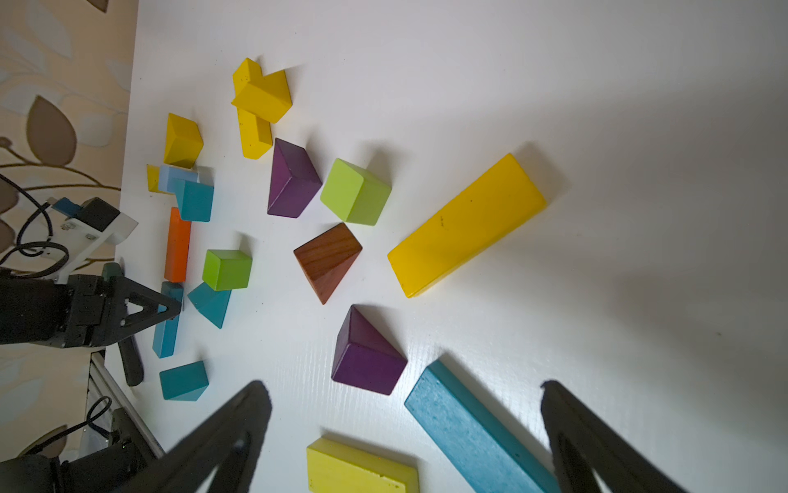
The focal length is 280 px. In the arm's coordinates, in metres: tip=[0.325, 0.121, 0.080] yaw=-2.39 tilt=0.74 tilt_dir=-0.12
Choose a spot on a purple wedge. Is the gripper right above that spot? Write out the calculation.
Purple wedge: at (366, 354)
Going straight down, the gripper lands at: (468, 345)
Offset right in the image ≈ -0.057 m
Offset up in the image ≈ -0.008 m
Image right, in the arm's axes = (cos(yaw), sin(yaw)) = (cos(-2.39), sin(-2.39)) = (-0.731, -0.683)
Image up, in the arm's axes = (-sin(yaw), cos(yaw)) = (0.683, -0.731)
Move = offset right × image right + offset up × image up = -0.057 × (-0.731, -0.683) + (-0.008) × (0.683, -0.731) = (0.036, 0.045) m
New position = tip + move = (0.325, 0.121) + (0.036, 0.045) = (0.361, 0.166) m
Length of the move = √(0.036² + 0.045²) = 0.058 m
Lined up (within 0.02 m)? 0.058 ≥ 0.02, so no
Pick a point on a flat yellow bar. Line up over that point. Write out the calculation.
Flat yellow bar: at (362, 469)
Going straight down, the gripper lands at: (468, 345)
Offset right in the image ≈ -0.067 m
Offset up in the image ≈ -0.080 m
Image right, in the arm's axes = (cos(yaw), sin(yaw)) = (cos(-2.39), sin(-2.39)) = (-0.731, -0.683)
Image up, in the arm's axes = (-sin(yaw), cos(yaw)) = (0.683, -0.731)
Move = offset right × image right + offset up × image up = -0.067 × (-0.731, -0.683) + (-0.080) × (0.683, -0.731) = (-0.006, 0.104) m
New position = tip + move = (0.325, 0.121) + (-0.006, 0.104) = (0.319, 0.225) m
Length of the move = √((-0.006)² + 0.104²) = 0.104 m
Lined up to begin with (within 0.02 m)? 0.104 ≥ 0.02, so no
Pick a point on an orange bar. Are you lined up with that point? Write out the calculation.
Orange bar: at (177, 243)
Going straight down, the gripper lands at: (468, 345)
Offset right in the image ≈ -0.365 m
Offset up in the image ≈ 0.066 m
Image right, in the arm's axes = (cos(yaw), sin(yaw)) = (cos(-2.39), sin(-2.39)) = (-0.731, -0.683)
Image up, in the arm's axes = (-sin(yaw), cos(yaw)) = (0.683, -0.731)
Move = offset right × image right + offset up × image up = -0.365 × (-0.731, -0.683) + 0.066 × (0.683, -0.731) = (0.312, 0.201) m
New position = tip + move = (0.325, 0.121) + (0.312, 0.201) = (0.637, 0.322) m
Length of the move = √(0.312² + 0.201²) = 0.371 m
Lined up (within 0.02 m)? 0.371 ≥ 0.02, so no
